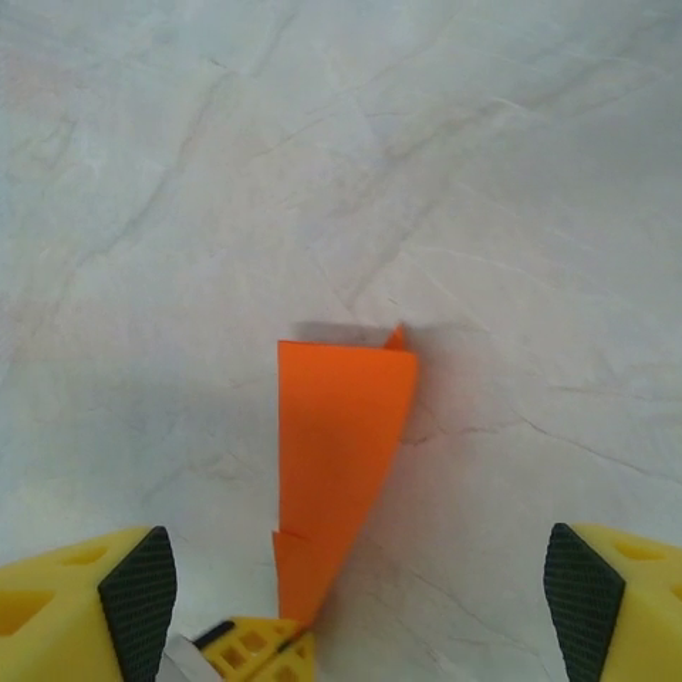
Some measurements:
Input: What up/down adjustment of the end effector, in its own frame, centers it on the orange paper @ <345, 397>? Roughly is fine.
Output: down: 6 cm
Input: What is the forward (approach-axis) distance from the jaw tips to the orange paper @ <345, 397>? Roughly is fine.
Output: 15 cm
